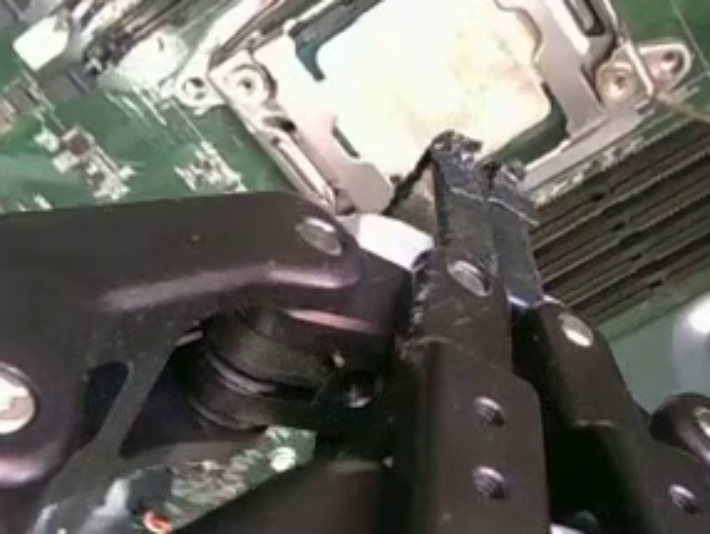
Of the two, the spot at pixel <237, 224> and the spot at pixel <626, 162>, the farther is the spot at pixel <626, 162>.
